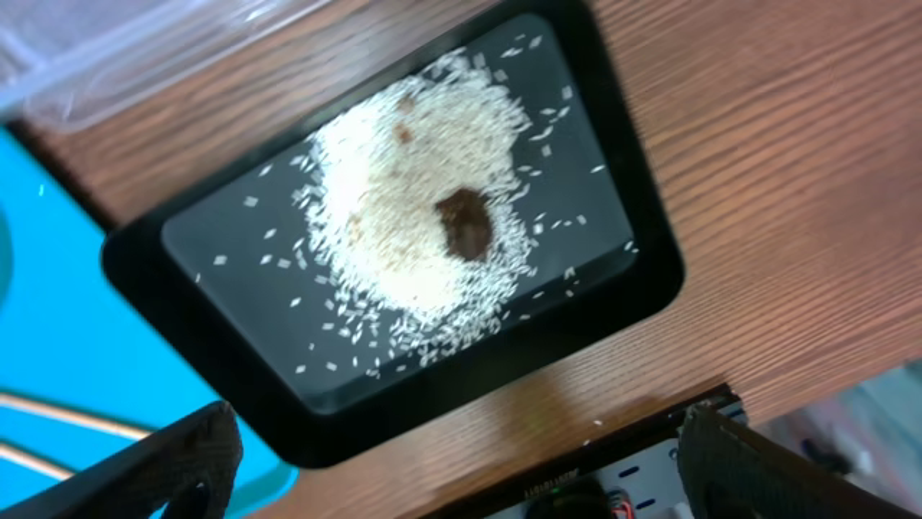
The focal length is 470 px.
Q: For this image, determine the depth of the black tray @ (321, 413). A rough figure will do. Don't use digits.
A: Thirty-three centimetres
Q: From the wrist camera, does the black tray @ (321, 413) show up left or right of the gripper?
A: Left
